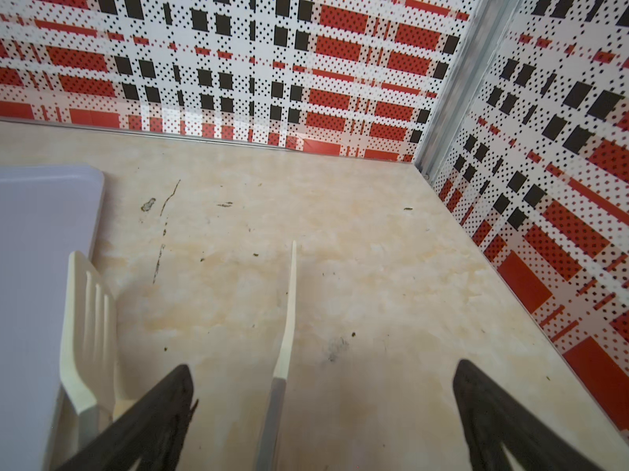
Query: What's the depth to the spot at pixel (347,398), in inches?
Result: Approx. 7.0 inches.
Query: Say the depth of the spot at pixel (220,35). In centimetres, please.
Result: Approx. 36.7 centimetres.
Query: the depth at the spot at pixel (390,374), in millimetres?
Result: Approx. 193 millimetres.
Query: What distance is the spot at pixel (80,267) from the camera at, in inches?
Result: Approx. 6.1 inches.
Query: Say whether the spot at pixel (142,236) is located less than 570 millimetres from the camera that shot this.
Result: Yes.
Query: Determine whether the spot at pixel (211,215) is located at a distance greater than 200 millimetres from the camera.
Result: Yes.
